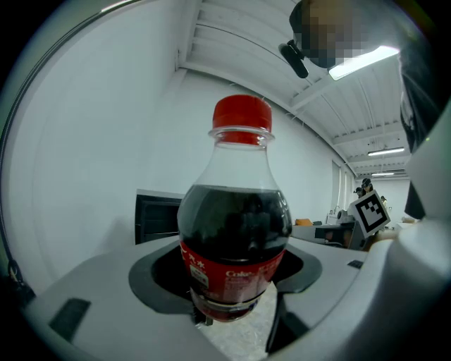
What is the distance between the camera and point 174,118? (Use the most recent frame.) It's 107.8 centimetres away.
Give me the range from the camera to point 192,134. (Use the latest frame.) I'd say 115.6 centimetres.
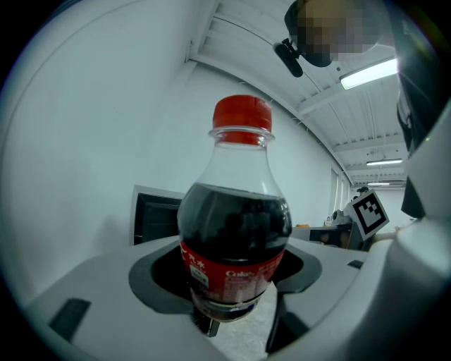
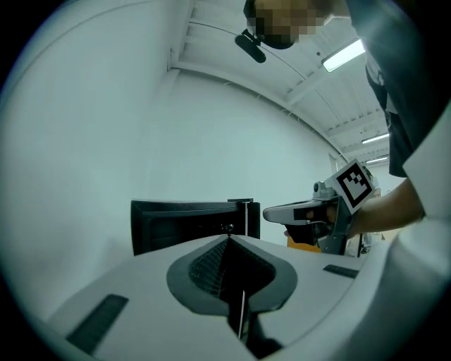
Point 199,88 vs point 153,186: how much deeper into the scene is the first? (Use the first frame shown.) Estimated 22.5 centimetres.
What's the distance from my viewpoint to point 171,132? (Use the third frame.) 93.8 centimetres, roughly.
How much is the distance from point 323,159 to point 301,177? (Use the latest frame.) roughly 134.5 centimetres
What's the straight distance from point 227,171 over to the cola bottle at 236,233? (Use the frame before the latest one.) ~3.9 centimetres
